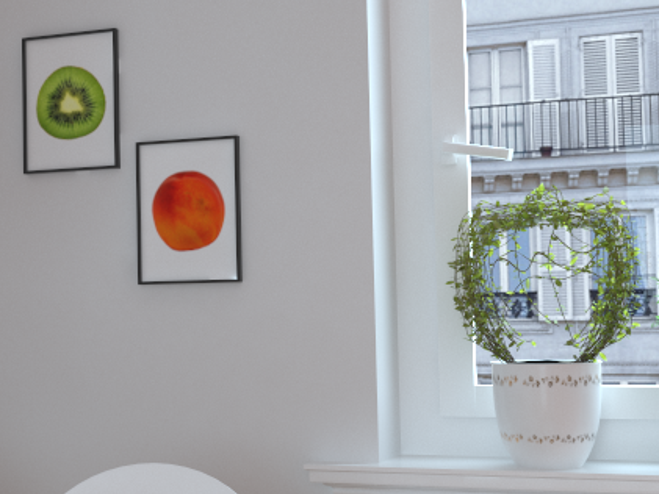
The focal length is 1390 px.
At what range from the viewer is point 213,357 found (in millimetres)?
3052

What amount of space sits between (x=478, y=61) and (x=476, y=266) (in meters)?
0.48

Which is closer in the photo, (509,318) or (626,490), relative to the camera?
(626,490)

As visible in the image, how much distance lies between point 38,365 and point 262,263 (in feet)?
1.97

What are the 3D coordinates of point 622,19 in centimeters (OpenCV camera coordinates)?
(61, -48, 299)

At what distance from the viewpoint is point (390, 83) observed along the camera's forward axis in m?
3.14

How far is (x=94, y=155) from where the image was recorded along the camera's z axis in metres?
3.14

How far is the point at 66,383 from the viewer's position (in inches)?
124

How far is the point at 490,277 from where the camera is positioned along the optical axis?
9.57ft

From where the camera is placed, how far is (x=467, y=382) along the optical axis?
3044 millimetres

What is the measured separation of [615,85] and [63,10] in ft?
4.10

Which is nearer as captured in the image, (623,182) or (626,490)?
(626,490)

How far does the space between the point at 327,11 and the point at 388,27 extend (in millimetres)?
199

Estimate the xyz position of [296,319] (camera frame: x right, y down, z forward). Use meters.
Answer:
(-0.07, 0.16, 3.00)

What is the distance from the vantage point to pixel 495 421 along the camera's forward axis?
10.0 feet

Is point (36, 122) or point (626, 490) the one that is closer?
point (626, 490)

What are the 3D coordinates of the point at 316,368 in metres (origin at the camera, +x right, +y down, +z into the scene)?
(-0.03, 0.26, 2.98)

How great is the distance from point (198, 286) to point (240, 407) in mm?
282

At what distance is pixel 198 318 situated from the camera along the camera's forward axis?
307cm

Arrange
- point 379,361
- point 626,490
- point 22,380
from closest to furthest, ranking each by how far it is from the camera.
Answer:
point 626,490 < point 379,361 < point 22,380

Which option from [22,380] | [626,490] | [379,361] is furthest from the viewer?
[22,380]

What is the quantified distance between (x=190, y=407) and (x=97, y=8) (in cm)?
94

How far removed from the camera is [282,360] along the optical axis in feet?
9.86
